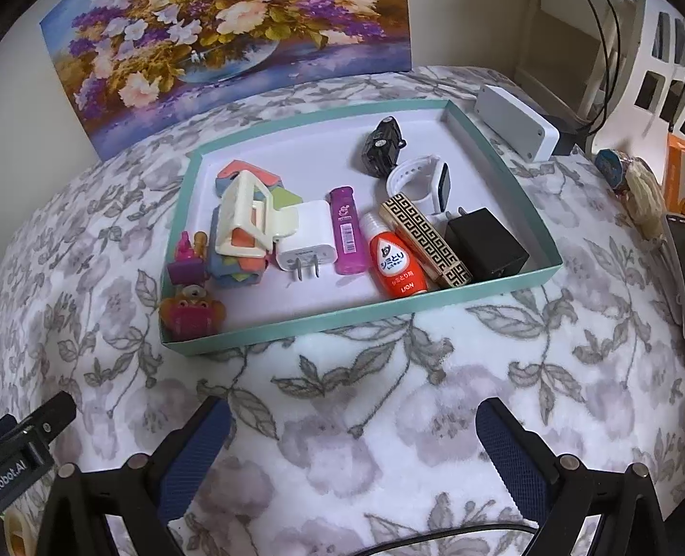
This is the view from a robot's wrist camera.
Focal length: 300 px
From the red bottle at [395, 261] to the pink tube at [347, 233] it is 4.6 centimetres.
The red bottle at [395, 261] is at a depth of 19.2 centimetres.
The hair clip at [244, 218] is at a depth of 16.4 centimetres.
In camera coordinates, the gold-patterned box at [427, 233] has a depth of 19.6 centimetres.
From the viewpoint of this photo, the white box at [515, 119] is 25.7 centimetres away.
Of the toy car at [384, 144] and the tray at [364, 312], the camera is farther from the toy car.
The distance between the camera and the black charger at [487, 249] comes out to 18.0 centimetres.
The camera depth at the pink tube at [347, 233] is 21.8 centimetres.
